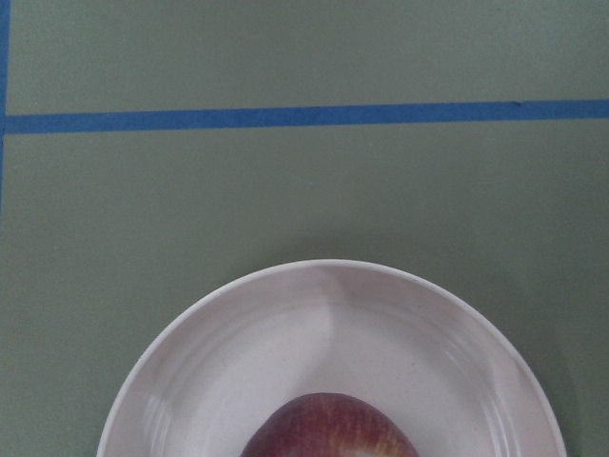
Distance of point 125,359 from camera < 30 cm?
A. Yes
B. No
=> A
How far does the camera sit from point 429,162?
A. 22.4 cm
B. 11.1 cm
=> A
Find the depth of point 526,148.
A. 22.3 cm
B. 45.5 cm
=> A
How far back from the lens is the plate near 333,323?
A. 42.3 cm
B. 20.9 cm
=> B
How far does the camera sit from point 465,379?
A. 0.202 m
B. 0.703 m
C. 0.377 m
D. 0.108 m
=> A
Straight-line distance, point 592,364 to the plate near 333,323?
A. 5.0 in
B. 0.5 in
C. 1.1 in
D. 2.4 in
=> A
